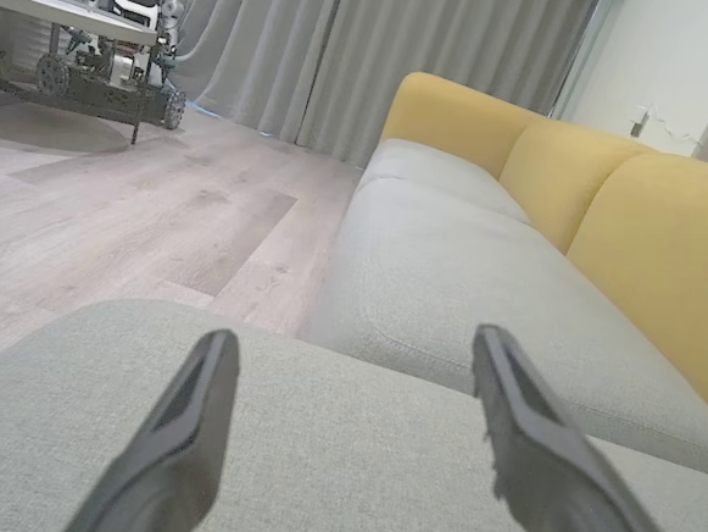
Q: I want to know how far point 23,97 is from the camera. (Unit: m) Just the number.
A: 2.213
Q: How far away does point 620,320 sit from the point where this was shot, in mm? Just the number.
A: 1075
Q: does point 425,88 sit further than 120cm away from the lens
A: Yes
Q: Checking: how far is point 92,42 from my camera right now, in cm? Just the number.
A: 264.0
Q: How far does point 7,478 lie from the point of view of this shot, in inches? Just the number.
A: 12.3
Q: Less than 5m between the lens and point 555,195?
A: Yes
